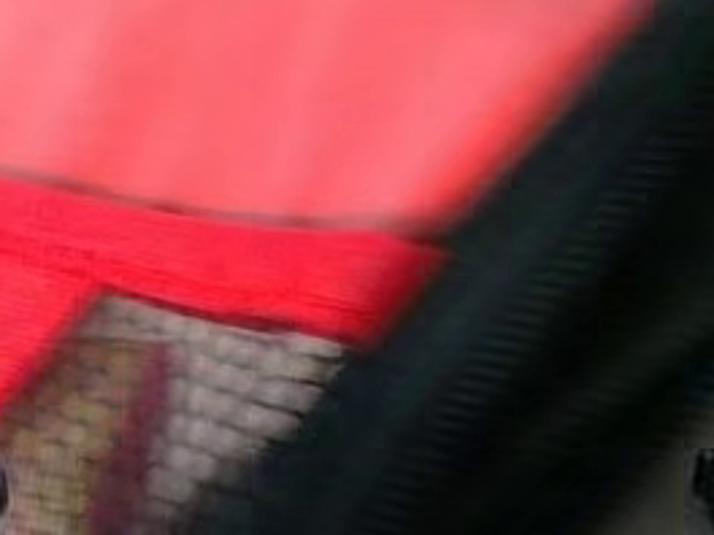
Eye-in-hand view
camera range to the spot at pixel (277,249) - 10.8 centimeters
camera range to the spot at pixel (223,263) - 11.1 centimeters
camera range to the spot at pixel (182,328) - 11.1 centimeters
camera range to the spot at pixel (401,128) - 11.0 centimeters
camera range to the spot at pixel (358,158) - 11.1 centimeters
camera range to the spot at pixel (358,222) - 10.7 centimeters
